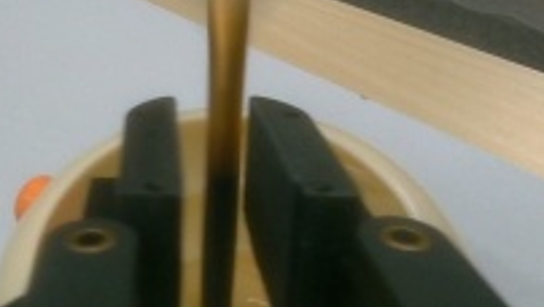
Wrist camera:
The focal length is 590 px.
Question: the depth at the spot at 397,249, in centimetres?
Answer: 7.2

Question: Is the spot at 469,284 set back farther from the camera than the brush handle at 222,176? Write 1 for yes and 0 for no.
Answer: 0

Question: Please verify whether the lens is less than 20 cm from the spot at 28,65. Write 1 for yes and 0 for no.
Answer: 0

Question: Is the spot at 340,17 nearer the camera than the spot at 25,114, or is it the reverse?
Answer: spot at 25,114

